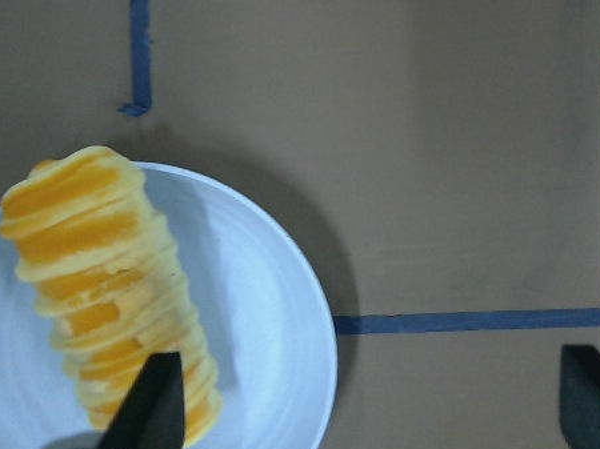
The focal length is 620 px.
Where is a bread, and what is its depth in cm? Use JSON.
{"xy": [112, 291], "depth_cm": 26.7}
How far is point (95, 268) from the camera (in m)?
0.264
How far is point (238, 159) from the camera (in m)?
0.317
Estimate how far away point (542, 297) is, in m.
0.320
